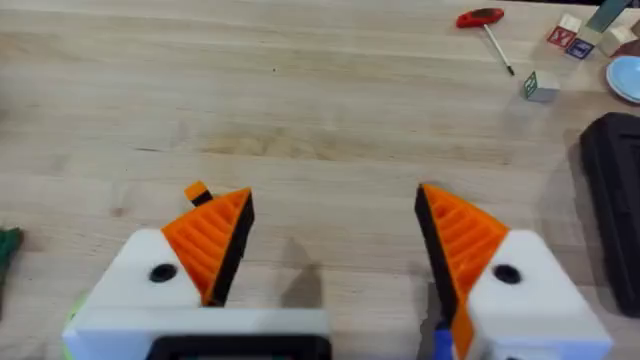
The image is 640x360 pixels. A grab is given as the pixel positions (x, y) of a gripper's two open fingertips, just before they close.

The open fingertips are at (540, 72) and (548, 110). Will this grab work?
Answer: Yes

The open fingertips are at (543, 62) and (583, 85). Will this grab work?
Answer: No

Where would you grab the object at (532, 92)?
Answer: [[518, 77], [558, 103]]

